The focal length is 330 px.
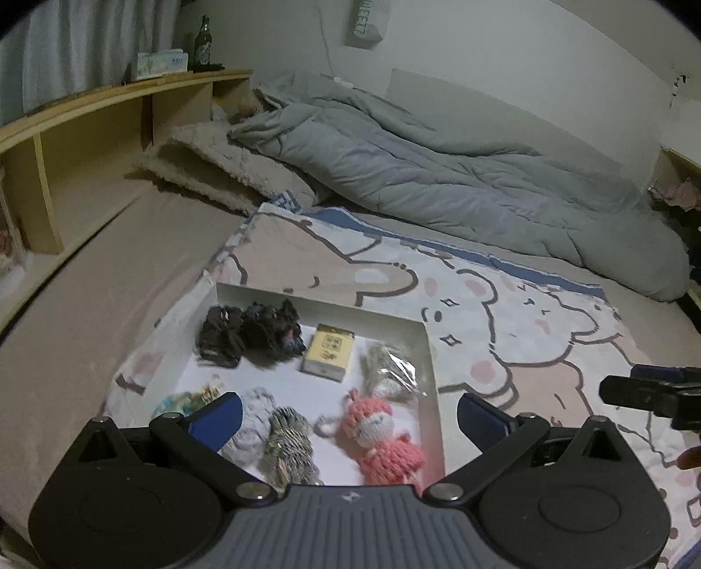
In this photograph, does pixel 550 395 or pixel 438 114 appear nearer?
pixel 550 395

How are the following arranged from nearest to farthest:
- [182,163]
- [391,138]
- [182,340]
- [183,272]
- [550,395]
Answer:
[182,340] < [550,395] < [183,272] < [182,163] < [391,138]

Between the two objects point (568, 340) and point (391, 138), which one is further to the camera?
point (391, 138)

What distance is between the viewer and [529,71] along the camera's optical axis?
89.7 centimetres

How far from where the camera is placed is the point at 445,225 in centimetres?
83.4

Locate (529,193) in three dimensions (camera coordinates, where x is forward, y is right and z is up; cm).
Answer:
(89.8, 58.6, 41.4)

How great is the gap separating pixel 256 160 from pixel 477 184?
65.3 centimetres

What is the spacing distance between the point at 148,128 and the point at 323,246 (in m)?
0.897

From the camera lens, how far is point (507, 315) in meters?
0.597

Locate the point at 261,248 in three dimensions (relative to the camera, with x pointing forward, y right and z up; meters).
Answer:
(0.582, -0.164, 0.133)

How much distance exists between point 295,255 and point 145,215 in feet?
1.287

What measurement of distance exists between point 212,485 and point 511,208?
39.67 inches

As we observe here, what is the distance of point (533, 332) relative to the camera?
0.578m

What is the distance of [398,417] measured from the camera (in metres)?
0.392

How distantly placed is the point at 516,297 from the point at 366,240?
0.349 m

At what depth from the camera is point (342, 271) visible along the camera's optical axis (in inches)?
24.06

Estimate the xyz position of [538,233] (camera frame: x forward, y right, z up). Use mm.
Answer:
(843, 564, 259)

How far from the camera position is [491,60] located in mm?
905

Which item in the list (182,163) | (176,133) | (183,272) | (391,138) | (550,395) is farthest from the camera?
(391,138)

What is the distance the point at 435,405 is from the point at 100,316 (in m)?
0.511

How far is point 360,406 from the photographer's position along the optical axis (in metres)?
0.339

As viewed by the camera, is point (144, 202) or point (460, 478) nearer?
point (460, 478)

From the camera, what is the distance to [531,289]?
68.2cm
